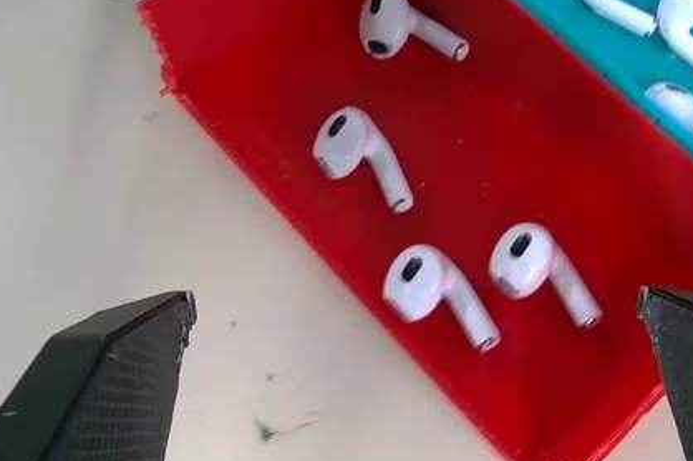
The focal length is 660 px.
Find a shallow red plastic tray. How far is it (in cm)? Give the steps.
Position in the image: (509, 136)
Edges: (335, 270), (554, 37)
Size in pixels = sqrt((554 - 335)^2 + (270 - 37)^2) = 320 px
Real size: about 10.7 cm
Depth = focal length * real size / size in pixels = 660 * 10.7 / 320 = 22.1 cm
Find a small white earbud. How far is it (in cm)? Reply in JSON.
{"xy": [352, 140], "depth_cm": 22.4}
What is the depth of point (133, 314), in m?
0.086
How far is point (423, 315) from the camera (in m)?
0.207
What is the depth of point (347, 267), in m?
0.220
